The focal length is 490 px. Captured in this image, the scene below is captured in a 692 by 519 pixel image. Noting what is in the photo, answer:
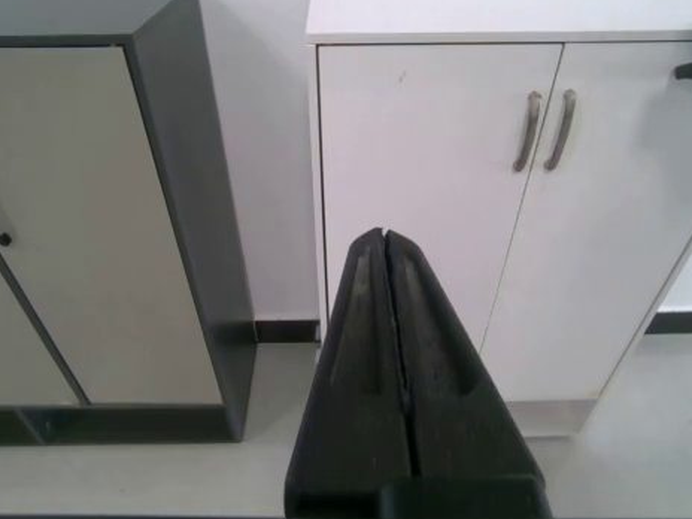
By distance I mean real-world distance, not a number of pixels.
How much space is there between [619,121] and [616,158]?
0.048m

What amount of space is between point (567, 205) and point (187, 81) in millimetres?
518

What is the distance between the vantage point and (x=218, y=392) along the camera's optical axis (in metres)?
0.851

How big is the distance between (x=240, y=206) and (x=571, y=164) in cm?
58.9

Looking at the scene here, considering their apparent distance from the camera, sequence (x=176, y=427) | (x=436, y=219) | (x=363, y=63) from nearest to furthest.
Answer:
(x=363, y=63) → (x=436, y=219) → (x=176, y=427)

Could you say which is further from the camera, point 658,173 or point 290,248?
point 290,248

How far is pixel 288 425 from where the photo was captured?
0.986 meters

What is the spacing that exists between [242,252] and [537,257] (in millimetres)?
580

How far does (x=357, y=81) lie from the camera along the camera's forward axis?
1.645 feet

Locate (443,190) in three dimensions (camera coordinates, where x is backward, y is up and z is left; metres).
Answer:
(-0.587, 0.083, -0.118)

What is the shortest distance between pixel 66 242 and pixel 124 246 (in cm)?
7.4

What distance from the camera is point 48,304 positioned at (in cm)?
70.7

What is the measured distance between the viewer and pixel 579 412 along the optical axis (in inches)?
36.32

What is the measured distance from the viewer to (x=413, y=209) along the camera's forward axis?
604 mm

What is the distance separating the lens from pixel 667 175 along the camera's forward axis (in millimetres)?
580

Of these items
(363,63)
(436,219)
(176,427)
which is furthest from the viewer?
(176,427)

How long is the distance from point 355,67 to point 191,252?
339 millimetres

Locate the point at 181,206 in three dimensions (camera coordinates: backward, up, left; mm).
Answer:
(-629, 68, 213)

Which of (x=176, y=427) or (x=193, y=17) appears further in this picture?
(x=176, y=427)

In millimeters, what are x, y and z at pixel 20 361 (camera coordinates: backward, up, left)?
(-784, -167, 531)

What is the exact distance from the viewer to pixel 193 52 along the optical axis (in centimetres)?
68.0

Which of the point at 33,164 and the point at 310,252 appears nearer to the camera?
the point at 33,164

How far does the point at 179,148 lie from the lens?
622 mm
